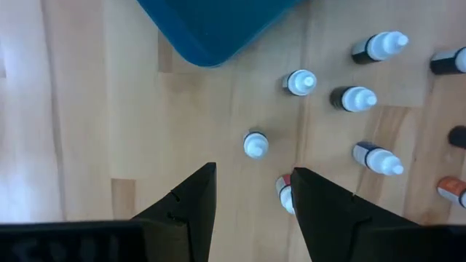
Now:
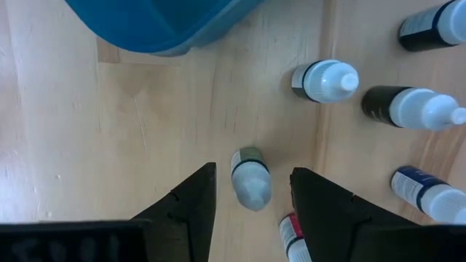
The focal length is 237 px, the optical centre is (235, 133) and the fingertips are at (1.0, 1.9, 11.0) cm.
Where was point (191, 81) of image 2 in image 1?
[218, 85]
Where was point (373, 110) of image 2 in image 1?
[334, 101]
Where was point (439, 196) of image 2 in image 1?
[375, 154]
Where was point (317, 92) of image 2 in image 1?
[294, 89]
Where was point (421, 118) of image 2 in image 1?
[355, 104]
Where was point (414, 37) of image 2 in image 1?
[358, 55]
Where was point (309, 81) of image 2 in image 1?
[290, 83]
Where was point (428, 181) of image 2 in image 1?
[372, 147]
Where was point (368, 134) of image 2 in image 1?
[334, 117]
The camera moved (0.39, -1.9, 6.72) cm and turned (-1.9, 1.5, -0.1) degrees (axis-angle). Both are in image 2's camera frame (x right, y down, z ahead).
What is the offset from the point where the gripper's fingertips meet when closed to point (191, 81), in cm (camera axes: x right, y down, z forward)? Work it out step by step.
Same point in image 1: (218, 85)
Lens distortion: small
Without the rotation = (218, 85) rotated by (1.9, -1.5, 0.1) degrees = (212, 77)
Disparity in x = 212 - 191 = 21 px
Pixels from centre = 212 - 235 = -23 px
Depth = (focal length * move right - pixels from centre * move ahead) / disparity = (237 * 0.39 - (-23) * 6.72) / 21 = (92.43 - (-154.56)) / 21 = 246.99 / 21 = 11.8 cm
Right of the camera = (x - centre x) * depth / focal length = (191 - 235) * 11.8 / 237 = -2.2 cm
Down from the camera = (y - centre y) * depth / focal length = (81 - 133) * 11.8 / 237 = -2.6 cm
Offset = (right, down, depth) - fingertips = (-2.2, -2.6, 11.8) - (1.0, 1.9, 11.0) = (-3.2, -4.5, 0.8) cm
Is that point where the fingertips would close? no
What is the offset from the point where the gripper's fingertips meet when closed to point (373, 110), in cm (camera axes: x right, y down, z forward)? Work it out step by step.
Same point in image 1: (334, 101)
Lens distortion: small
Without the rotation = (334, 101) rotated by (1.9, -1.5, 0.1) degrees = (327, 94)
Disparity in x = 327 - 373 = -46 px
Pixels from centre = 327 - 235 = 92 px
Depth = (focal length * move right - pixels from centre * move ahead) / disparity = (237 * 0.39 - 92 * 6.72) / (-46) = (92.43 - 618.24) / (-46) = -525.81 / (-46) = 11.4 cm
Right of the camera = (x - centre x) * depth / focal length = (373 - 235) * 11.4 / 237 = 6.6 cm
Down from the camera = (y - centre y) * depth / focal length = (110 - 133) * 11.4 / 237 = -1.1 cm
Offset = (right, down, depth) - fingertips = (6.6, -1.1, 11.4) - (1.0, 1.9, 11.0) = (5.6, -3.0, 0.4) cm
Is that point where the fingertips would close? no
